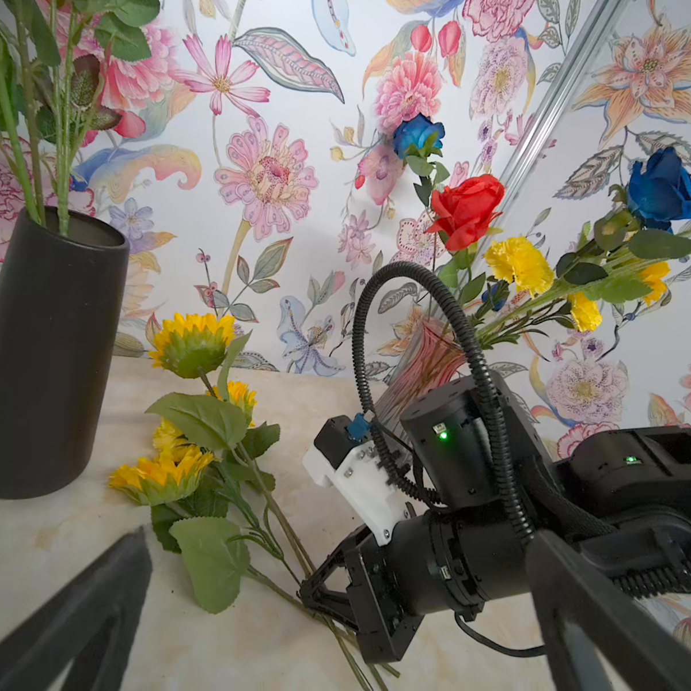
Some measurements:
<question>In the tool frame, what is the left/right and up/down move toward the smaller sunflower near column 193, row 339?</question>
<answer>left 0.154 m, down 0.098 m</answer>
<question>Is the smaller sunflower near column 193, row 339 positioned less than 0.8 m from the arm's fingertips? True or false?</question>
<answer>true</answer>
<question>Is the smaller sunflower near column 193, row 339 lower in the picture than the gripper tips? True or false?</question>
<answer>false</answer>
